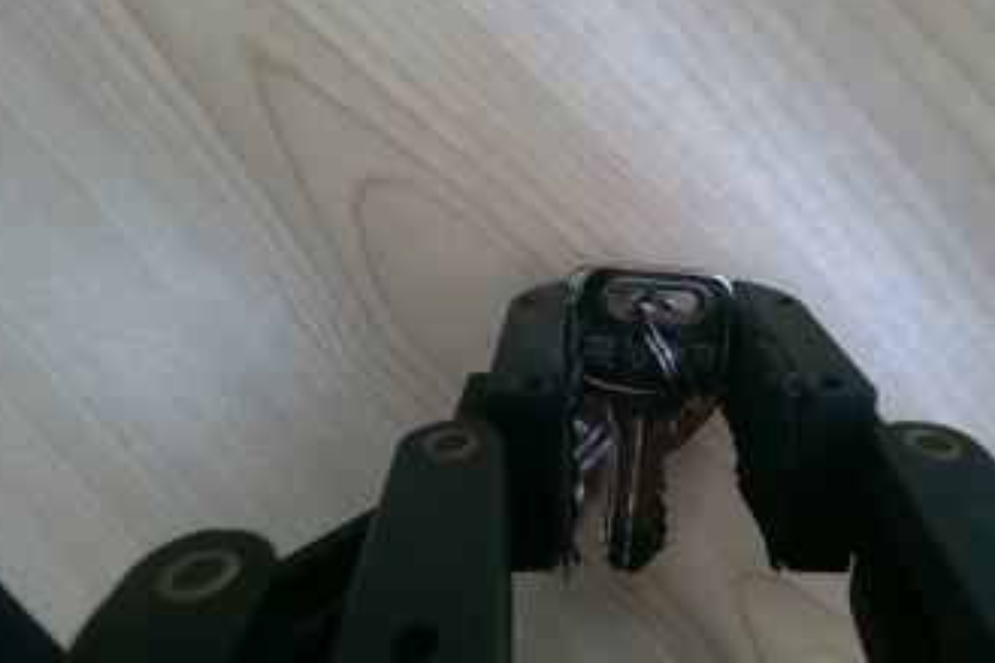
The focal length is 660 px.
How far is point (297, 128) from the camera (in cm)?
11.7
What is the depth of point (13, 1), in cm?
11.5
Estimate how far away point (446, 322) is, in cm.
11.8
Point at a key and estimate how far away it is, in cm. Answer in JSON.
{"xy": [651, 313], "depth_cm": 9.0}
